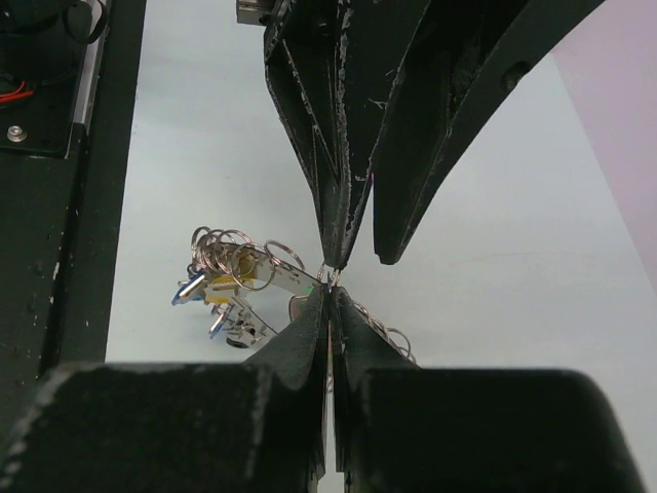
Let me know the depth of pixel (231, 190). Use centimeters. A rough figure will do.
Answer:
approx. 41 centimeters
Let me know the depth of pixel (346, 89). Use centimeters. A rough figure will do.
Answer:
approx. 10 centimeters
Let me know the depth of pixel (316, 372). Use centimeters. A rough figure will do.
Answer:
approx. 8 centimeters
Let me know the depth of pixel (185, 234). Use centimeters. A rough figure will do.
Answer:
approx. 38 centimeters
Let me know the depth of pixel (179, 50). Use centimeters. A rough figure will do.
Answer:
approx. 46 centimeters
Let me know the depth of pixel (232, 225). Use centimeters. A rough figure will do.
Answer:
approx. 39 centimeters
